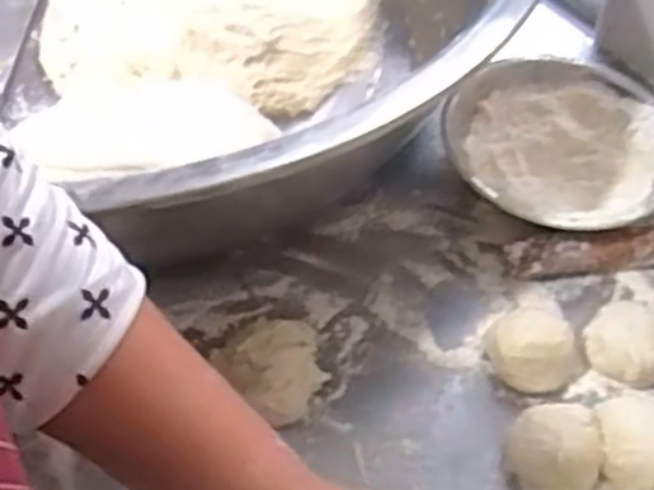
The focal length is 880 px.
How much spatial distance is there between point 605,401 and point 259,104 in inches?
13.10

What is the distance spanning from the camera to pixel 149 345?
37.1 cm

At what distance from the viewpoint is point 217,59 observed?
698mm

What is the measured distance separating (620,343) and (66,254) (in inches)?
14.19

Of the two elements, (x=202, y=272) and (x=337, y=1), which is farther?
(x=337, y=1)

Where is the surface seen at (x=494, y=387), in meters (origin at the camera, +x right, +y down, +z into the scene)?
(0.109, 0.091, 0.575)

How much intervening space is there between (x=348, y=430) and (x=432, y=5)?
0.390 m

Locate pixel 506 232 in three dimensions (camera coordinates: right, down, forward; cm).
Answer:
(13.3, -0.9, 64.7)

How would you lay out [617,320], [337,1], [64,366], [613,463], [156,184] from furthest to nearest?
1. [337,1]
2. [617,320]
3. [613,463]
4. [156,184]
5. [64,366]

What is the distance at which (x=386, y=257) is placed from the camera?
2.092ft

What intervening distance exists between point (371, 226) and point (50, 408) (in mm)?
338

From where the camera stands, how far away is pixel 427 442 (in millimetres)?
556

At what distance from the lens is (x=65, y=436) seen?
0.375m

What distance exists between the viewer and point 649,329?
1.873 feet

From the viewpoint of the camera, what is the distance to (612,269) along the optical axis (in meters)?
0.619

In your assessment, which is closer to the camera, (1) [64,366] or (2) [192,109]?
(1) [64,366]

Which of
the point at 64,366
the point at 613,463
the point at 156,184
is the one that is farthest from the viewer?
the point at 613,463

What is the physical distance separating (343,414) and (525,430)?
11.2cm

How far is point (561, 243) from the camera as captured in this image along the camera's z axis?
59.7 centimetres

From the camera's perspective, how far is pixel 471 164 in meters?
0.628

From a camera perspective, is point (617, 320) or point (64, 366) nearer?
point (64, 366)

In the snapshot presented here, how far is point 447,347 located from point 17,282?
32.0 cm

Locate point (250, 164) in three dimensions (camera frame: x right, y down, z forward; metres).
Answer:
(-0.037, -0.041, 0.442)
